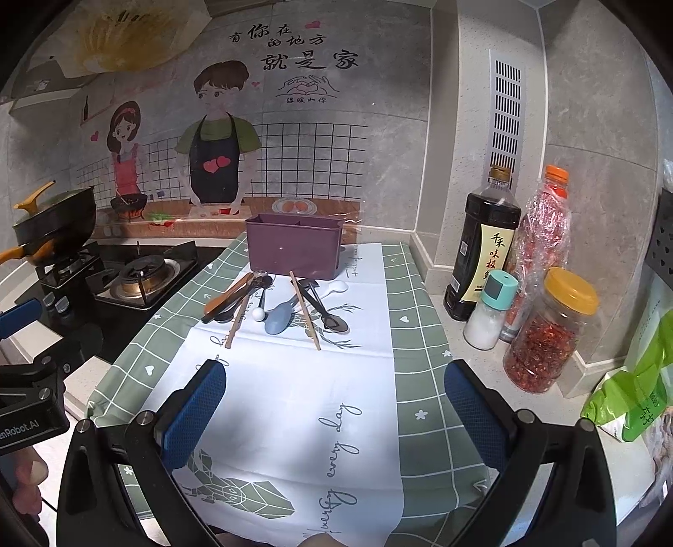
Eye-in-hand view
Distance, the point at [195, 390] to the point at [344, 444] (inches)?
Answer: 7.9 inches
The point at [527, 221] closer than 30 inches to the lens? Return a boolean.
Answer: true
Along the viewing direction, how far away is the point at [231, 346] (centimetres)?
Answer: 33.7 centimetres
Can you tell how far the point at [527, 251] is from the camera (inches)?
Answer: 11.8 inches
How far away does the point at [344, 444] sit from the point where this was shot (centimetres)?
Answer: 22.5 centimetres
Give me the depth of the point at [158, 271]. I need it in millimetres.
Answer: 450 millimetres
